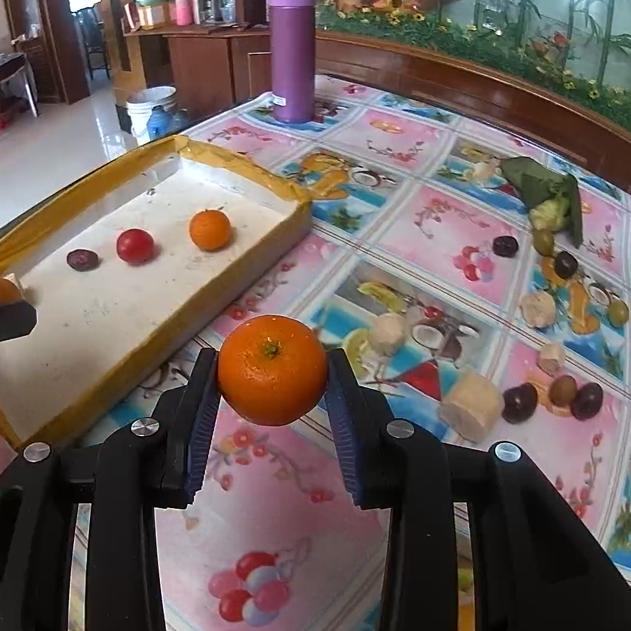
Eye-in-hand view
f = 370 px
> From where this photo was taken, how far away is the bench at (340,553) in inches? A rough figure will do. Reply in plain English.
About 6 inches from the camera.
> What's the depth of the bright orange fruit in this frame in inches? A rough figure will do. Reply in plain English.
That's 4 inches.
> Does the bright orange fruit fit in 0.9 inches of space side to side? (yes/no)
No
